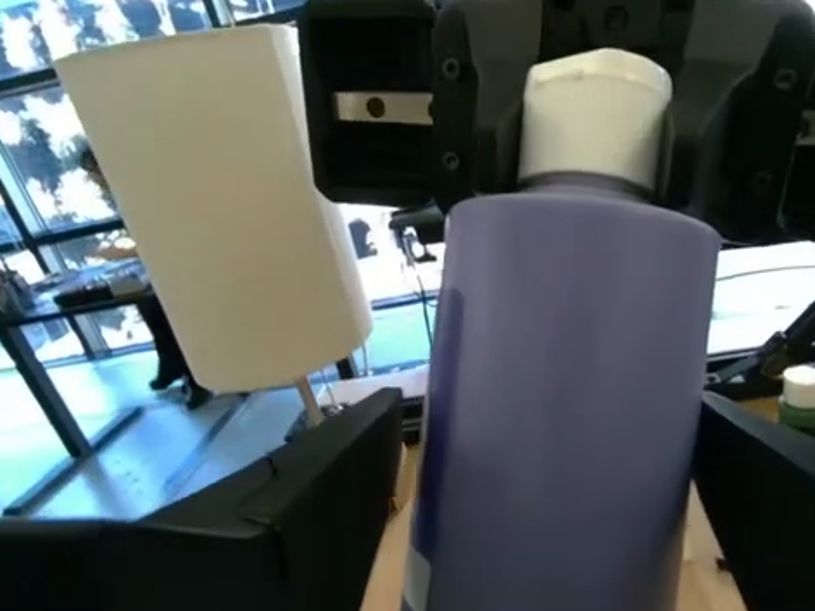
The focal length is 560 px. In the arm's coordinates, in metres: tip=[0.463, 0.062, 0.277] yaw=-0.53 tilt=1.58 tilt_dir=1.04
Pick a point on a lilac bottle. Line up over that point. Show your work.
Lilac bottle: pixel (567, 380)
Going straight down, the gripper lands at: (542, 413)
Gap right in the picture: about 0.005 m
Gap up in the picture: about -0.019 m (as if seen from straight overhead; perspective puts the point's pixel above the landing spot)
Picture right, in the arm's axes = (cos(yaw), sin(yaw)) = (cos(-0.53), sin(-0.53)) = (0.863, -0.506)
Picture up, in the arm's axes = (-sin(yaw), cos(yaw)) = (0.506, 0.863)
Move = gap right * picture right + gap up * picture up = 0.005 * (0.863, -0.506) + (-0.019) * (0.506, 0.863) = (-0.005, -0.019) m
New position = tip + move = (0.463, 0.062) + (-0.005, -0.019) = (0.458, 0.043) m
Length of the move = sqrt((-0.005)^2 + (-0.019)^2) = 0.01965 m
Lined up to begin with (within 0.02 m)? 0.01965 < 0.02, so yes
